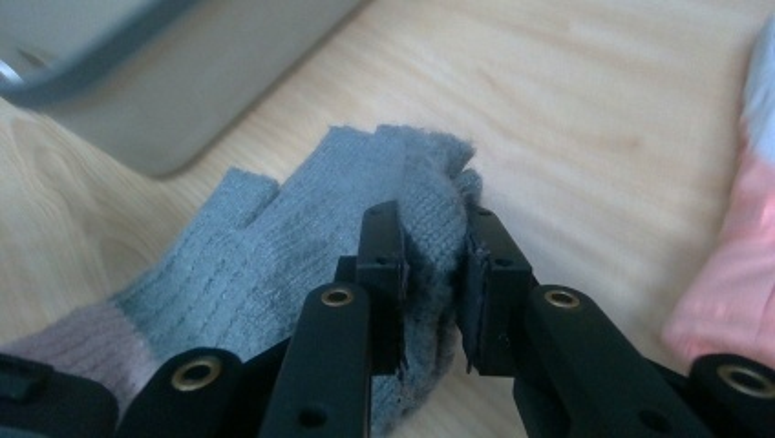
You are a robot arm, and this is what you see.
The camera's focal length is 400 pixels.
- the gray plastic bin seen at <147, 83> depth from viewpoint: 202 mm
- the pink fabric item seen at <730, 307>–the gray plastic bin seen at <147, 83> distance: 261 mm
